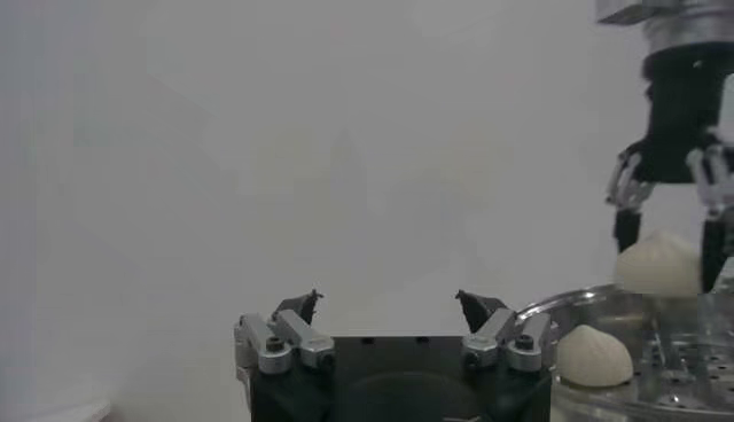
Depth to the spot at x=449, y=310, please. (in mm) Maybe 690 mm.
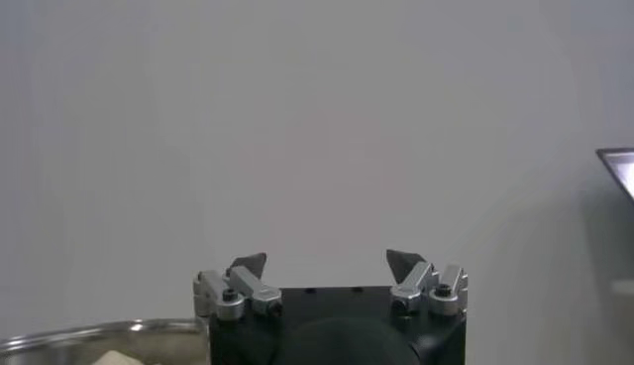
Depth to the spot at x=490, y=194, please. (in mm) Maybe 669 mm.
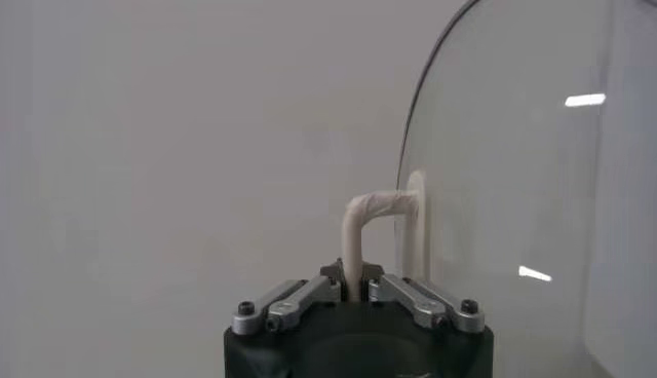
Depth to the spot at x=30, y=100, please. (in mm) Maybe 567 mm.
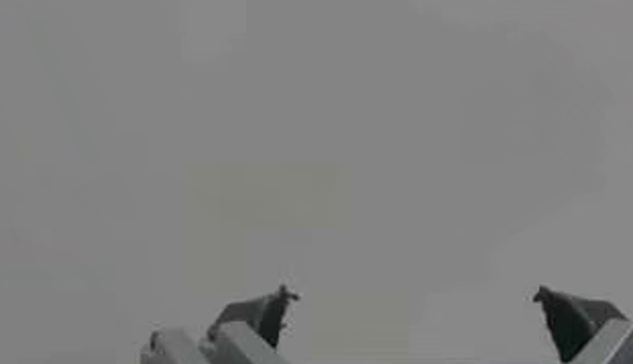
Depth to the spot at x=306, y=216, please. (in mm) Maybe 658 mm.
